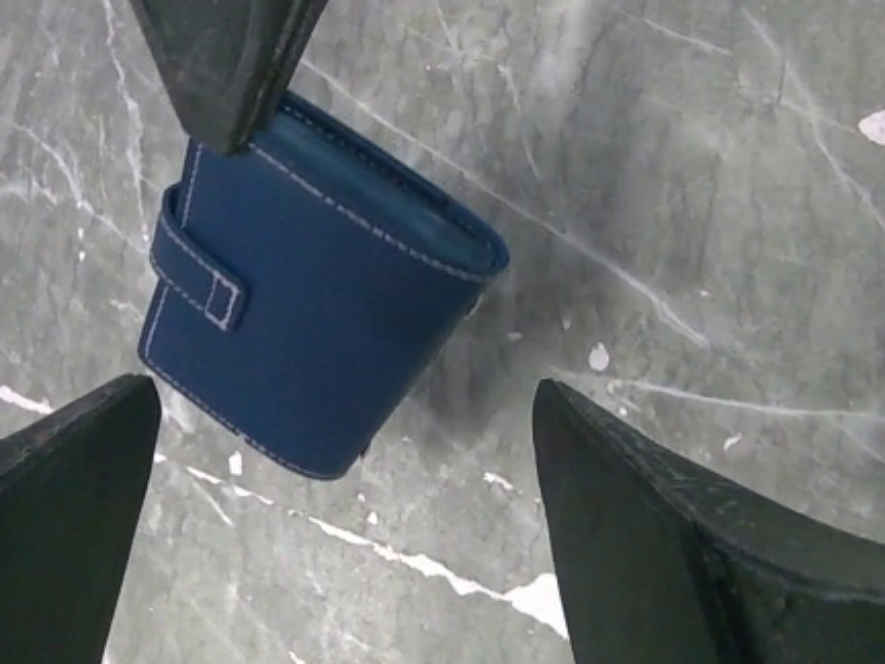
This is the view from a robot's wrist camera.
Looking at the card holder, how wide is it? ~76 mm
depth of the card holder ~182 mm
